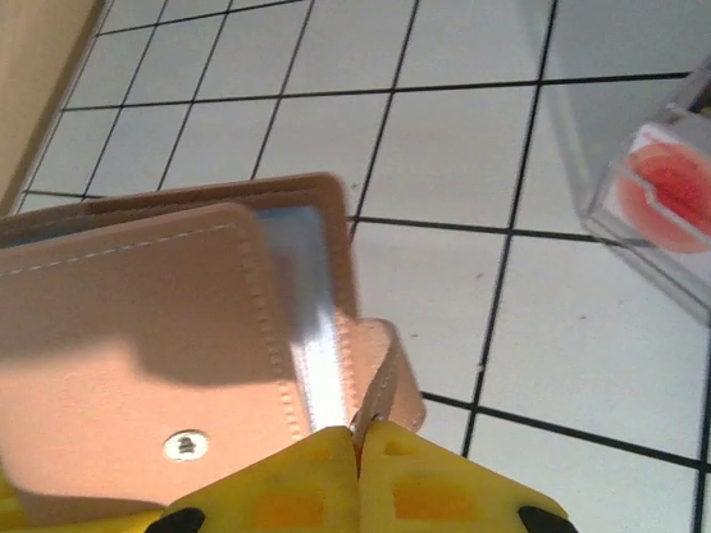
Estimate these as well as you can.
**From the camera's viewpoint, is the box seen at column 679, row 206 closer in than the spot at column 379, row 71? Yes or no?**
yes

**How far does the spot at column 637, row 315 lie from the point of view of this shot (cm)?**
24.8

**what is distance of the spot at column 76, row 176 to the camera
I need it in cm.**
49.5

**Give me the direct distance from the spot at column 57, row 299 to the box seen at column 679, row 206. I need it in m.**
0.239

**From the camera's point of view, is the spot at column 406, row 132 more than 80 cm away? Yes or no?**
no

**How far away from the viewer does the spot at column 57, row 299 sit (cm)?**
8.6

